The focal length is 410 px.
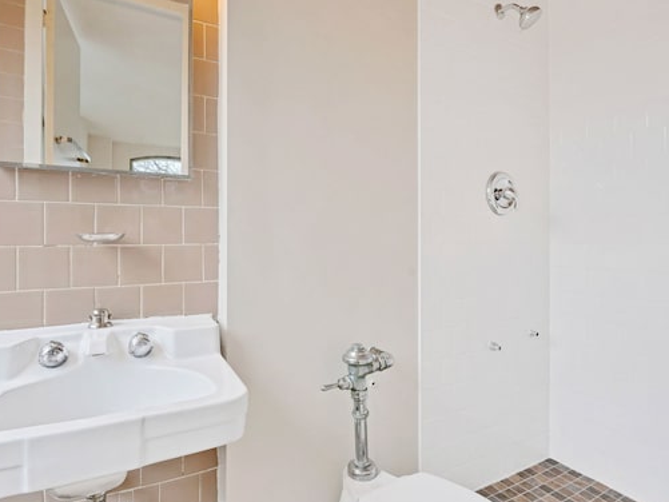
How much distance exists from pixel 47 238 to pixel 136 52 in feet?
1.83

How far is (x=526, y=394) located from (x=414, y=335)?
28.3 inches

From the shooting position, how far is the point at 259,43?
3.89ft

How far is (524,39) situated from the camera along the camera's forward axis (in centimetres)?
180

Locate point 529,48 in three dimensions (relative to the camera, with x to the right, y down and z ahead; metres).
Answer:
(0.88, -0.92, 1.82)

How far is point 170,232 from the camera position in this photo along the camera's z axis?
117 centimetres

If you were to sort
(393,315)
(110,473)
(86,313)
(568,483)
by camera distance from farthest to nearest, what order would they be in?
(568,483) → (393,315) → (86,313) → (110,473)

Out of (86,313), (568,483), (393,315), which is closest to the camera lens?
(86,313)

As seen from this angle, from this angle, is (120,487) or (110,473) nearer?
(110,473)

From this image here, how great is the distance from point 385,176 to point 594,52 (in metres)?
1.14

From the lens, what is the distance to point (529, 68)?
182 centimetres

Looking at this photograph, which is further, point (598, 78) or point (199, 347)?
point (598, 78)

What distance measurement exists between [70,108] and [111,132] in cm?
11

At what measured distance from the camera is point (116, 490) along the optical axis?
3.66 feet

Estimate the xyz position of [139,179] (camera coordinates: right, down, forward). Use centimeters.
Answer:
(-55, -20, 112)

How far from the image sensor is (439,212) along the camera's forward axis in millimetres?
1569

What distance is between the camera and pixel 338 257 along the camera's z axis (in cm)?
134

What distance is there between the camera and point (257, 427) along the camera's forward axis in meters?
1.22

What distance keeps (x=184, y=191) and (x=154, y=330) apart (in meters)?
0.40

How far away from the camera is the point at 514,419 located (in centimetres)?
181

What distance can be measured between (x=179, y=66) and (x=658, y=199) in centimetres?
175

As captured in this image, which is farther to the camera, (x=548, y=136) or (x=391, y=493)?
(x=548, y=136)

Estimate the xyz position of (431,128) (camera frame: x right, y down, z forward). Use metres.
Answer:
(0.37, -0.47, 1.54)
